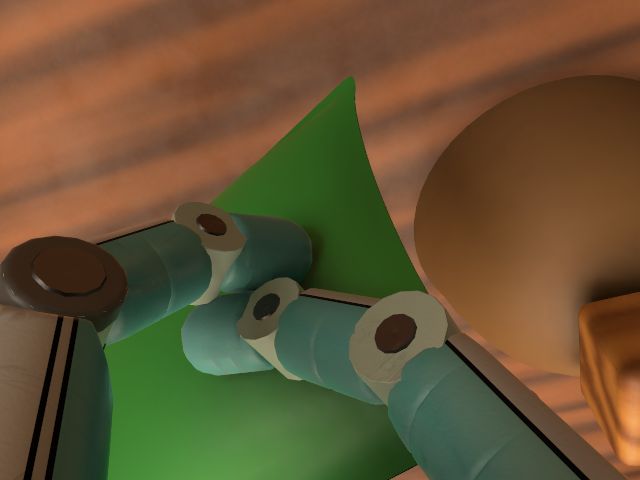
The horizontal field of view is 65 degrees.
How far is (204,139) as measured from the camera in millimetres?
244

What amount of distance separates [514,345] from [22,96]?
0.822 feet

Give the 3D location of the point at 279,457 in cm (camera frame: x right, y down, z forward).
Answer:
(-0.9, 4.8, 11.2)

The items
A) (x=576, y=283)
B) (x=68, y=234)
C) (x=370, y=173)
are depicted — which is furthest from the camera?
(x=68, y=234)

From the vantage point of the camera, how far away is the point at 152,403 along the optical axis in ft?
0.437

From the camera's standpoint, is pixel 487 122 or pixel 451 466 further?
pixel 487 122

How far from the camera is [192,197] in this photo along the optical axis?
26.2cm

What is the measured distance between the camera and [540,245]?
199mm

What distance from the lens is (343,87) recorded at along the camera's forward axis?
0.188m

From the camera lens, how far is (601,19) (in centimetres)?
21.6

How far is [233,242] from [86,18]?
6.48 inches

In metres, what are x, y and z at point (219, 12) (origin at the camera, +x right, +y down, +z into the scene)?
(-0.042, -0.096, 0.213)

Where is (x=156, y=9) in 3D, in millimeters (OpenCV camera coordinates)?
(-69, -97, 212)

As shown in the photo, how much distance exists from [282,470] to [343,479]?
1.6 cm

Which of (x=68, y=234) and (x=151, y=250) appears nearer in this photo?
(x=151, y=250)

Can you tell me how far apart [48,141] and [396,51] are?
0.556ft

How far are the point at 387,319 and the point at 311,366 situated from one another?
1.9 centimetres

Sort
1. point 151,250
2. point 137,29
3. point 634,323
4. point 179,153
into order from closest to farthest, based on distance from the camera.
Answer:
1. point 151,250
2. point 634,323
3. point 137,29
4. point 179,153

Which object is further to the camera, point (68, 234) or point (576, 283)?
point (68, 234)

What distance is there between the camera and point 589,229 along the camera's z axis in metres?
0.191

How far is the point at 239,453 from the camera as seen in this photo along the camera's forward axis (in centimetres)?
11.6

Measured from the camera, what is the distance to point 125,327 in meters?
0.084

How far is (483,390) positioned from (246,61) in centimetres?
19.4
